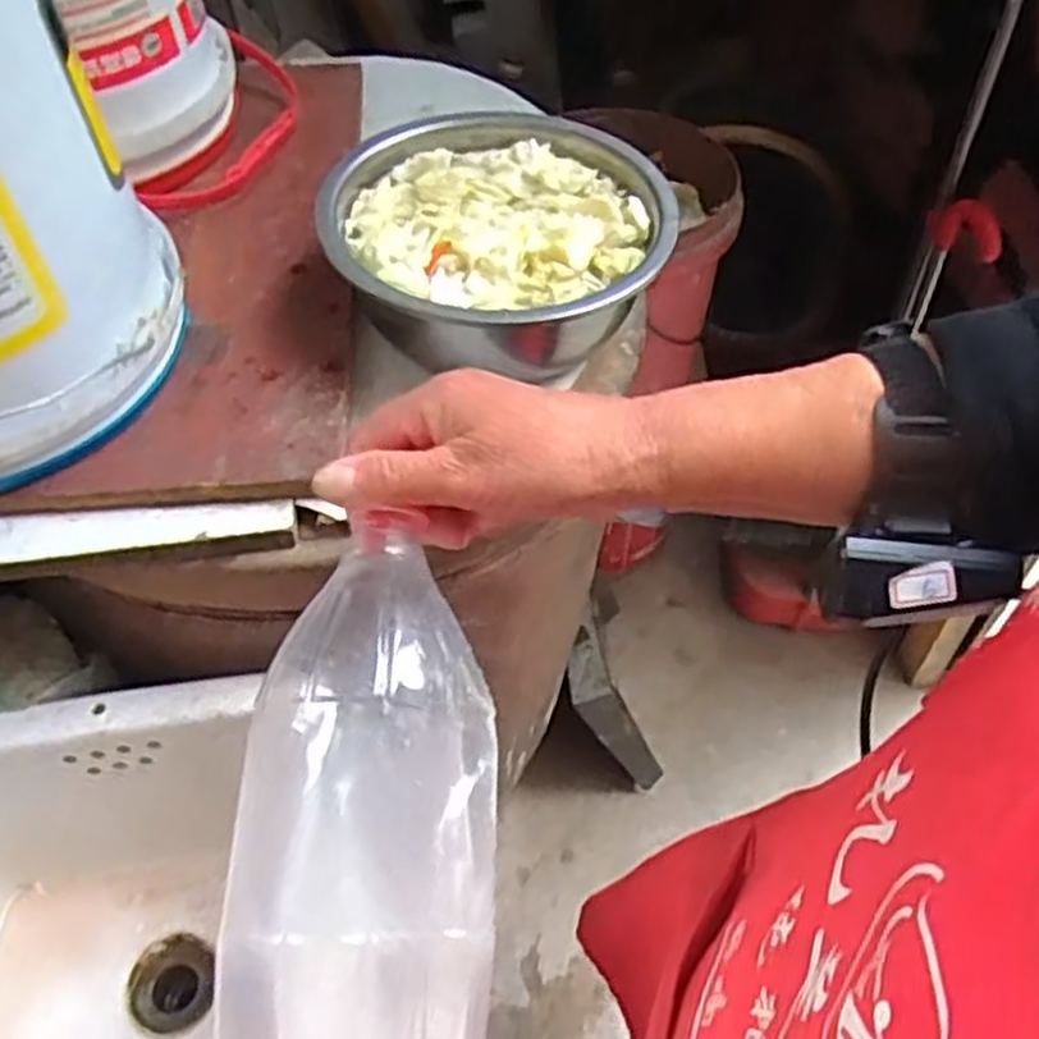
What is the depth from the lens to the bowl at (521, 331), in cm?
62.3
